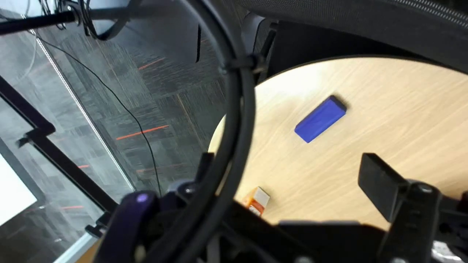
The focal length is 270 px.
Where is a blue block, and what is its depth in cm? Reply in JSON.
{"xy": [320, 119], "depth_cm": 63.1}
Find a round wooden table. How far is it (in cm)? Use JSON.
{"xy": [365, 143], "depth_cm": 64.3}
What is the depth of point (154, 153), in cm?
210.5
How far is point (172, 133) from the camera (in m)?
1.93
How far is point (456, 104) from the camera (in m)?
0.55
